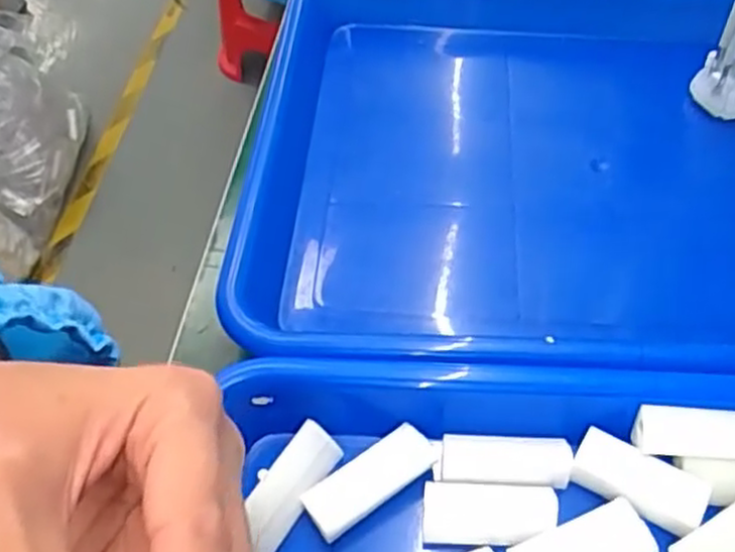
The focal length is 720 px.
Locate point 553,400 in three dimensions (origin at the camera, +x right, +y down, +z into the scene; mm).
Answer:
(67, 45, 255)

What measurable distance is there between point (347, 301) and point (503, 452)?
97mm

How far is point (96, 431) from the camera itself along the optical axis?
0.598 ft

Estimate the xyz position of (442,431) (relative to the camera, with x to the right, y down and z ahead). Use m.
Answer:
(0.028, 0.057, 0.266)

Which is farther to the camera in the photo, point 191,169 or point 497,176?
point 191,169

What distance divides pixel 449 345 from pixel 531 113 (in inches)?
6.42

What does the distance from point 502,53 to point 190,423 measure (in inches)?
12.42

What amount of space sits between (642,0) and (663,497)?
29.0 centimetres

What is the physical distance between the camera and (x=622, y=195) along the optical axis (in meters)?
0.34

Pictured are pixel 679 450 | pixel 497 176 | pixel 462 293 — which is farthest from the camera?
pixel 497 176

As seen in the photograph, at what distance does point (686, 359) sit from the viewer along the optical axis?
0.26 metres

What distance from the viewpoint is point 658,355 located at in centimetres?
26.1

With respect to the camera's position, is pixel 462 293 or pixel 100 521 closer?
pixel 100 521

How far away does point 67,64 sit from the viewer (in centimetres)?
165.0

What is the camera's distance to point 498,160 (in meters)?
0.35

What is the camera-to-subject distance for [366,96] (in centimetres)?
38.6

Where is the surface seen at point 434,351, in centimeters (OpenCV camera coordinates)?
(2.5, 2.8, 26.8)

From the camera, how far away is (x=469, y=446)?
263 mm

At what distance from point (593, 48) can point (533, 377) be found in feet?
0.77

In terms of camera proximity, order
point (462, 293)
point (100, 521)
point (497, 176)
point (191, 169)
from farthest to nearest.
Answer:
point (191, 169)
point (497, 176)
point (462, 293)
point (100, 521)

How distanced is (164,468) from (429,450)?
0.372 ft

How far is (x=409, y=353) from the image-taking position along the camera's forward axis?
0.27 meters
